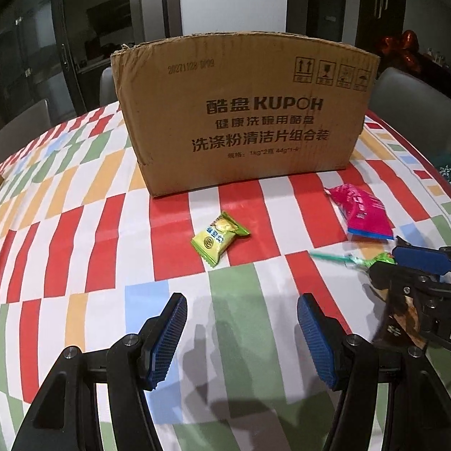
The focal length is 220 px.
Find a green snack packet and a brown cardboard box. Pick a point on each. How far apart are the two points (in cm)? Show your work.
Green snack packet: at (211, 241), depth ≈ 17.6 cm
Brown cardboard box: at (215, 108), depth ≈ 15.2 cm
Offset across the image ≈ 10.5 cm
Depth offset = 17.6 - 15.2 = 2.4 cm
Distance = √(offset across the image² + depth offset²) = √(10.5² + 2.4²) = 10.8 cm
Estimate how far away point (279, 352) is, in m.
0.136
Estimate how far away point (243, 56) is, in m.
0.118
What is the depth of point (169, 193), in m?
0.216
